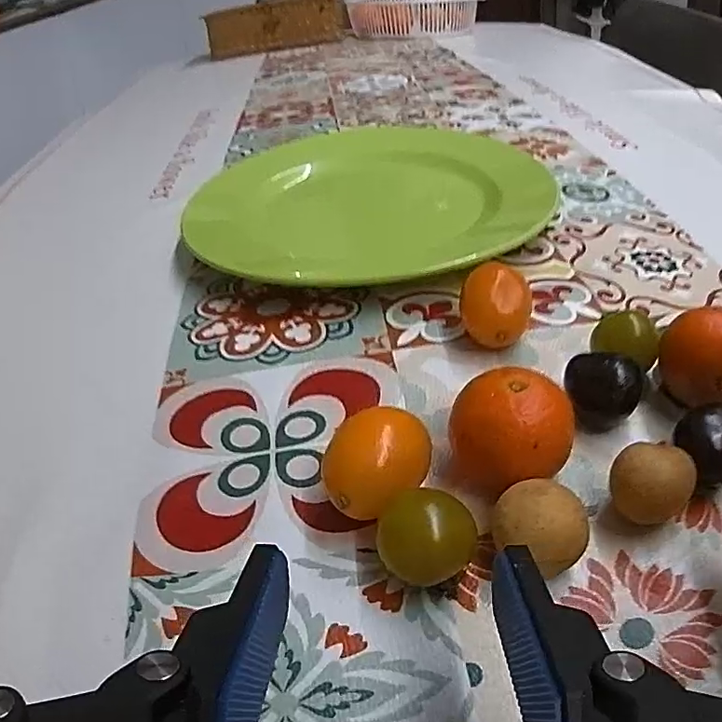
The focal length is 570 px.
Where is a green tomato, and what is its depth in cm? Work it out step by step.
Pixel: (427, 533)
Opposite edges: (390, 572), (461, 501)
Apparent size = √((461 - 390)² + (572 - 501)²) = 100 px
Real size ≈ 2.8 cm
Distance = focal length × real size / apparent size = 570 × 2.8 / 100 = 16.0 cm
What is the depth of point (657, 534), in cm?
16.6
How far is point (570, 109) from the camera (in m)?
0.491
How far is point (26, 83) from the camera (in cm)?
120.1
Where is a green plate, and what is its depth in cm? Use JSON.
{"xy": [368, 204], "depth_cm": 33.0}
